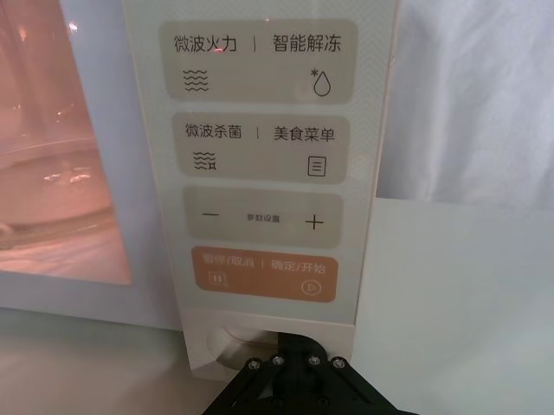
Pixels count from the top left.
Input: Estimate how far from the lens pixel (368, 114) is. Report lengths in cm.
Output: 10.3
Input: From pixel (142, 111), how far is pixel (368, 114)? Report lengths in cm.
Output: 7.4
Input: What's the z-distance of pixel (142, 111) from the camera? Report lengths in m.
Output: 0.114
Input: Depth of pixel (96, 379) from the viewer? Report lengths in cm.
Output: 19.2
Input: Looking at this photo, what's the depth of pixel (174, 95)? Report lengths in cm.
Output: 11.0
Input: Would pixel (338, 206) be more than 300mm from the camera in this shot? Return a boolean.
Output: false
